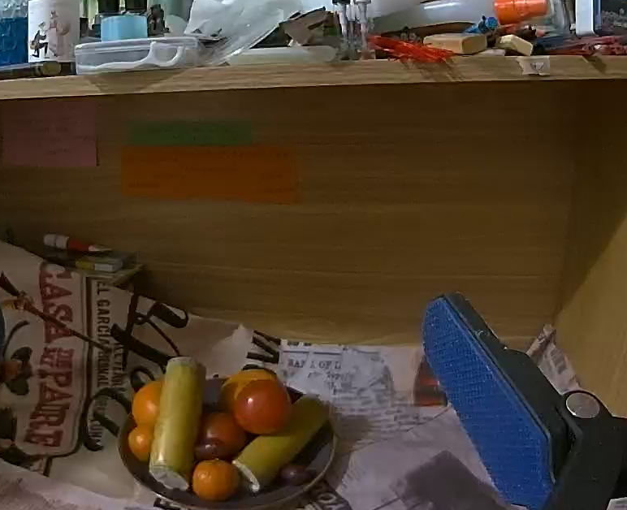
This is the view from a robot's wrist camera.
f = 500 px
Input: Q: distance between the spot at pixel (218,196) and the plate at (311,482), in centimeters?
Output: about 32.3 cm
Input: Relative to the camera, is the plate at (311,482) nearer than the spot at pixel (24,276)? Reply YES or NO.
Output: YES
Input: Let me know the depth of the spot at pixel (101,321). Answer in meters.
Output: about 0.484 m
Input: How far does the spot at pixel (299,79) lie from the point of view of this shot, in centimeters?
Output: about 29.5 cm
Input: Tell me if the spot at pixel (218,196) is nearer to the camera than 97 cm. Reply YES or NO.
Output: YES
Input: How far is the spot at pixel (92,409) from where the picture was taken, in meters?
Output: about 0.474 m
